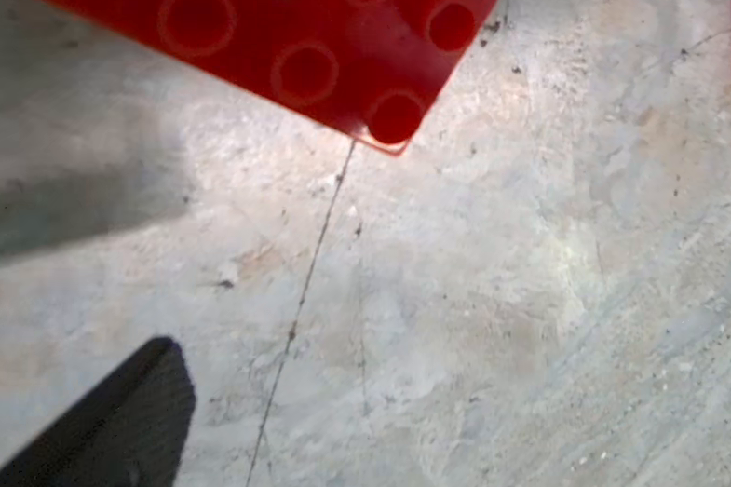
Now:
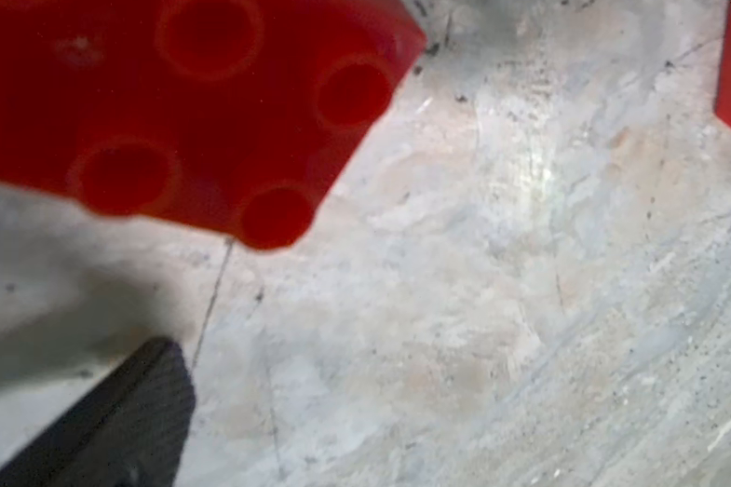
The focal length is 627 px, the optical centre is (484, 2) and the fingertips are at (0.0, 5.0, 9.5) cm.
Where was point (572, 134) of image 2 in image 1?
[605, 109]
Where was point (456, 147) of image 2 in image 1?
[513, 112]
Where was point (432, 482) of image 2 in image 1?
[491, 444]
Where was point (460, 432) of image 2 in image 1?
[516, 393]
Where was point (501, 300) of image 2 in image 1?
[550, 260]
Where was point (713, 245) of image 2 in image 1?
out of view
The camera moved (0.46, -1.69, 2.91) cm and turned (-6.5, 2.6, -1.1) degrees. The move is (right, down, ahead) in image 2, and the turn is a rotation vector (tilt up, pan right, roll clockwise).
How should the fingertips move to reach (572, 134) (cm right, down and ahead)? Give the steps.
Match in image 1: (605, 109)
Lens distortion: small
Corrected for the turn = (605, 109) rotated by (6.5, -2.6, 1.1) degrees = (573, 38)
Parallax in y = 38 - 134 = -96 px
Pixels from centre = 38 - 2 = 36 px
Depth = (focal length * move down - pixels from centre * move ahead) / parallax = (627 * (-1.69) - 36 * 2.91) / (-96) = (-1059.63 - 104.76) / (-96) = -1164.39 / (-96) = 12.1 cm
Right of the camera = (x - centre x) * depth / focal length = (572 - 484) * 12.1 / 627 = 1.7 cm
Down from the camera = (y - centre y) * depth / focal length = (134 - 2) * 12.1 / 627 = 2.5 cm
From the fingertips = (right, down, depth) - fingertips = (1.7, 2.5, 12.1) - (0.0, 5.0, 9.5) = (1.7, -2.5, 2.6) cm
Between the fingers? no
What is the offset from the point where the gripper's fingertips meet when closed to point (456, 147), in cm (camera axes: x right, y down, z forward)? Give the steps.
Match in image 1: (513, 112)
Lens distortion: small
Corrected for the turn = (513, 112) rotated by (6.5, -2.6, 1.1) degrees = (483, 40)
Parallax in y = 40 - 147 = -107 px
Pixels from centre = 40 - 2 = 38 px
Depth = (focal length * move down - pixels from centre * move ahead) / parallax = (627 * (-1.69) - 38 * 2.91) / (-107) = (-1059.63 - 110.58) / (-107) = -1170.21 / (-107) = 10.9 cm
Right of the camera = (x - centre x) * depth / focal length = (456 - 484) * 10.9 / 627 = -0.5 cm
Down from the camera = (y - centre y) * depth / focal length = (147 - 2) * 10.9 / 627 = 2.5 cm
From the fingertips = (right, down, depth) - fingertips = (-0.5, 2.5, 10.9) - (0.0, 5.0, 9.5) = (-0.5, -2.5, 1.4) cm
Between the fingers? no
